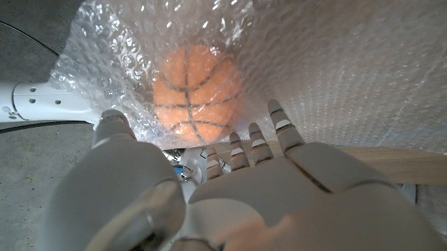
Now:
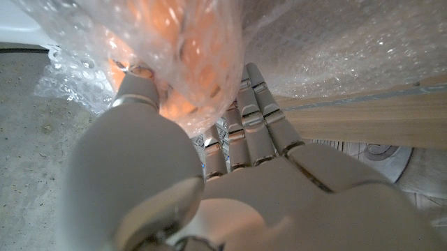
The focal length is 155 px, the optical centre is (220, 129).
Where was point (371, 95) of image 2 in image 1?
[361, 140]
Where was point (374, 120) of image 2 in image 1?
[370, 160]
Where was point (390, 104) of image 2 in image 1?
[379, 146]
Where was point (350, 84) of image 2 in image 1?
[341, 132]
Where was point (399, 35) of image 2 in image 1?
[364, 101]
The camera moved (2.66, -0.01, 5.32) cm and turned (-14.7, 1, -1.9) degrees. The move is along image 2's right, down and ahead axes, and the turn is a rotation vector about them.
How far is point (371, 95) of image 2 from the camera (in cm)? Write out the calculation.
Same point in image 1: (361, 140)
Lens distortion: small
Without the rotation = (361, 140) rotated by (14.7, -1, 1.9) degrees = (358, 105)
Disparity in x = 358 - 371 = -13 px
Pixels from centre = 358 - 220 = 138 px
Depth = (focal length * move right - pixels from centre * move ahead) / disparity = (155 * 2.66 - 138 * 5.32) / (-13) = (412.3 - 734.16) / (-13) = -321.86 / (-13) = 24.8 cm
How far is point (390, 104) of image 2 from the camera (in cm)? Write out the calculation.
Same point in image 1: (379, 146)
Lens distortion: small
Without the rotation = (379, 146) rotated by (14.7, -1, 1.9) degrees = (374, 111)
Disparity in x = 374 - 390 = -16 px
Pixels from centre = 374 - 220 = 154 px
Depth = (focal length * move right - pixels from centre * move ahead) / disparity = (155 * 2.66 - 154 * 5.32) / (-16) = (412.3 - 819.28) / (-16) = -406.98 / (-16) = 25.4 cm
